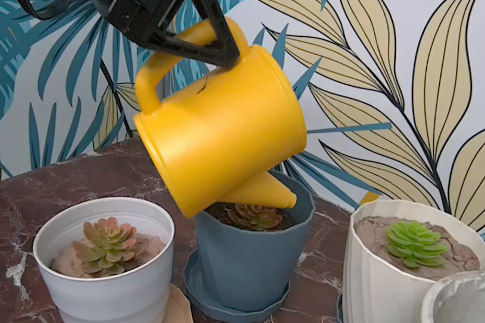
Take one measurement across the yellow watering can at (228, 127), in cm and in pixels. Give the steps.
Physical size ~ 12.4 cm
Edge pixels: (155, 164), (295, 95)
Size in the image = sqrt((295 - 155)**2 + (164 - 95)**2) = 156 px
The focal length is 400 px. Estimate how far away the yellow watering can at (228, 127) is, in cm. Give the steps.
Distance from the camera = focal length * physical size / size in the image = 400 * 12.4 / 156 = 31.8 cm
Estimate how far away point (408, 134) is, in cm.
60.8
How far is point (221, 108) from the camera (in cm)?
32.2
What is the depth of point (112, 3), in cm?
26.7
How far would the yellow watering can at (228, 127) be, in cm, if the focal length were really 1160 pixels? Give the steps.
Distance from the camera = focal length * physical size / size in the image = 1160 * 12.4 / 156 = 92.2 cm
